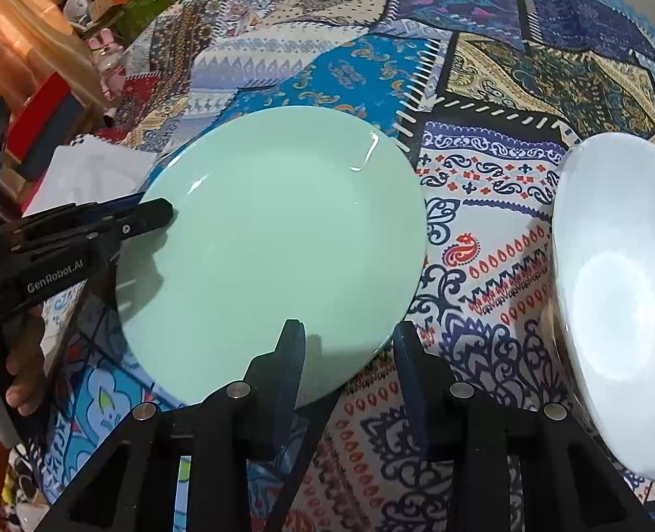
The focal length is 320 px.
the surface at (407,281) depth from viewpoint - 132 millimeters
range to the surface at (182,70) - 578 millimeters
range to the surface at (160,183) - 192 millimeters
estimated depth of the surface at (567,235) - 79 millimeters
the surface at (316,61) z-depth - 224 millimeters
